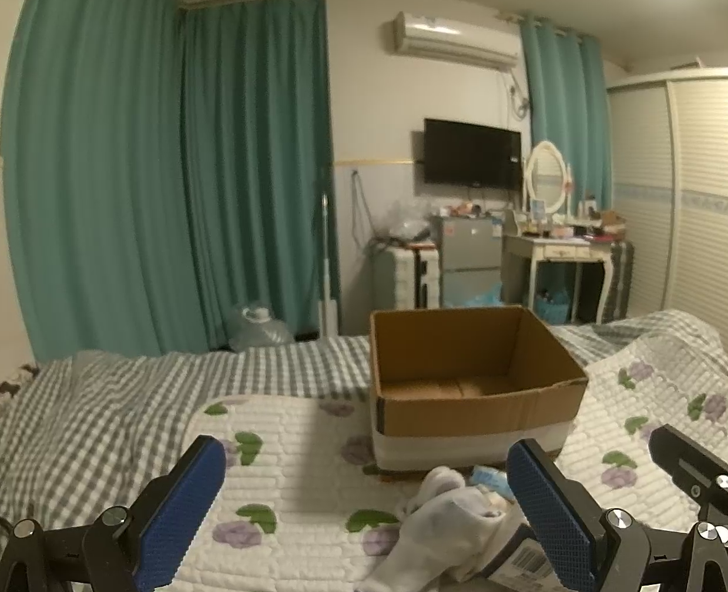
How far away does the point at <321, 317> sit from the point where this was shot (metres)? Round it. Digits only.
2.3
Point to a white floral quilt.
<279, 504>
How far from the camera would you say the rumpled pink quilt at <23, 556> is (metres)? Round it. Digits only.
Can't see any rumpled pink quilt
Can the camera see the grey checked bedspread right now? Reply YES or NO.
YES
